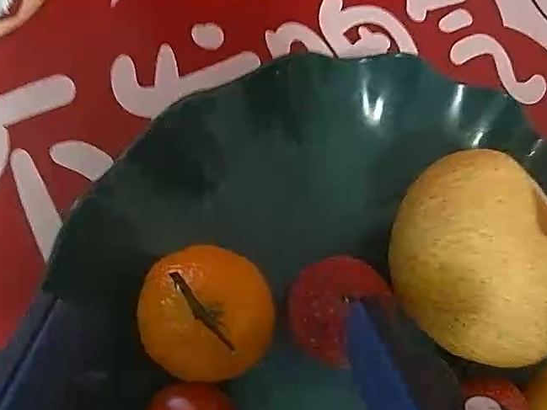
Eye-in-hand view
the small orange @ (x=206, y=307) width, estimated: 1.5 inches
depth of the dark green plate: 6.9 inches
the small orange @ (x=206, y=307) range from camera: 5.3 inches
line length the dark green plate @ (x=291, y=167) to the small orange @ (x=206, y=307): 2.5 inches
